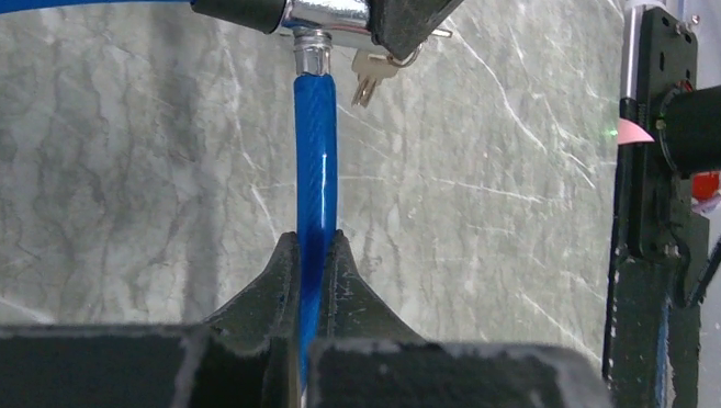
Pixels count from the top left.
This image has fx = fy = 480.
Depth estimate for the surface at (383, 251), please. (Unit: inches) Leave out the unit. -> 9.5
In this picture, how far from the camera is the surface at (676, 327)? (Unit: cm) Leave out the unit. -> 37.7
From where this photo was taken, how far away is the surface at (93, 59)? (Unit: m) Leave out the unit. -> 0.174
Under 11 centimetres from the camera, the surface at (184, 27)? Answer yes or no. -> no
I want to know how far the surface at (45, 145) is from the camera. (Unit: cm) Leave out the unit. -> 16.5
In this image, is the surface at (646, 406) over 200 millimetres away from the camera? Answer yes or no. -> yes
